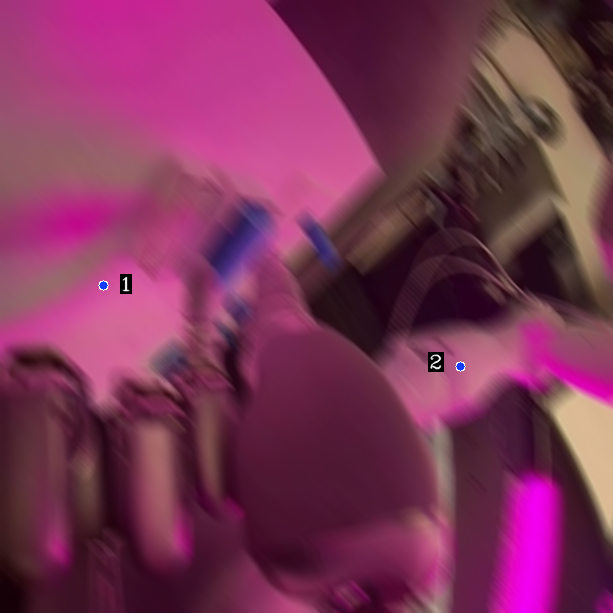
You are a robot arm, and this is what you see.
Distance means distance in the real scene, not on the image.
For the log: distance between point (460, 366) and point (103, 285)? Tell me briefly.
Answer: I'd say 0.417 meters.
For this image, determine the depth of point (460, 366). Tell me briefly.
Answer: Its depth is about 0.352 meters.
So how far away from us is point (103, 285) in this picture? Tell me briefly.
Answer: It's 0.119 meters away.
